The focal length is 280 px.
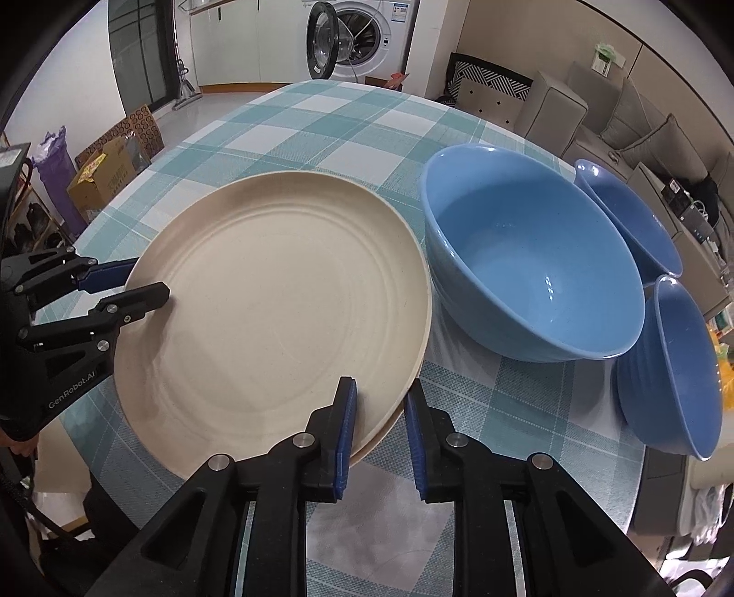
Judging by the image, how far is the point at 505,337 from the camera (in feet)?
0.405

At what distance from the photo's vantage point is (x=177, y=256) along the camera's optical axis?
160 millimetres

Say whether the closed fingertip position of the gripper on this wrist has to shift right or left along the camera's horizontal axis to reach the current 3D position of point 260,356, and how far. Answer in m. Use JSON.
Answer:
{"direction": "left", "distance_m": 0.067}

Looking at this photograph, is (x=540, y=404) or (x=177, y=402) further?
(x=540, y=404)

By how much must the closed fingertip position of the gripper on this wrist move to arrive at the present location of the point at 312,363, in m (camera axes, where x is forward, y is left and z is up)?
(0.011, 0.036, 0.013)

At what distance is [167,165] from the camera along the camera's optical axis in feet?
0.845

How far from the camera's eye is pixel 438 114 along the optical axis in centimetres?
38.0

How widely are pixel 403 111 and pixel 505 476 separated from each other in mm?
486

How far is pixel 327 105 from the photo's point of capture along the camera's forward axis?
0.355 m

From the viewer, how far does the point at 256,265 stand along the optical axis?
163 millimetres

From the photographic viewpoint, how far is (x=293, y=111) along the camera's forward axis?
33.8 centimetres

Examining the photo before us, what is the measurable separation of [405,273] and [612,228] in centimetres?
17.4

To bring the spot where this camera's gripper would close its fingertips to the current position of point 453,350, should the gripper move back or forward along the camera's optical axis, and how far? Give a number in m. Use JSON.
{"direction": "forward", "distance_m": 0.059}

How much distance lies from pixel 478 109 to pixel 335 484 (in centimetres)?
208.8

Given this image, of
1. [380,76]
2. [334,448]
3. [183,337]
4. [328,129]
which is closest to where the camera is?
[334,448]

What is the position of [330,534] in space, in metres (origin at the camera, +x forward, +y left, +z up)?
(0.125, 0.028, -0.124)

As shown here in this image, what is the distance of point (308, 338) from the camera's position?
0.147 metres

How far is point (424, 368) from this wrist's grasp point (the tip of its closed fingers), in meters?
0.058

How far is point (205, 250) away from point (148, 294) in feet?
0.172

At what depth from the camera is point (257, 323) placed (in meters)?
0.151

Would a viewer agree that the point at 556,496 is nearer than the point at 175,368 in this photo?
Yes

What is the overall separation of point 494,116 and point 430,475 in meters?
2.076

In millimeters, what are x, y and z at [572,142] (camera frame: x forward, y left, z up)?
(789, -799, 730)

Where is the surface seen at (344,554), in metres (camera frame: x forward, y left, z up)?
(0.120, 0.020, -0.137)

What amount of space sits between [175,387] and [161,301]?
5.9 cm

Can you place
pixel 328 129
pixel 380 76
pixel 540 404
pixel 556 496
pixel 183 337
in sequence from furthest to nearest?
pixel 380 76
pixel 328 129
pixel 540 404
pixel 183 337
pixel 556 496

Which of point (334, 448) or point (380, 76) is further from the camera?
point (380, 76)
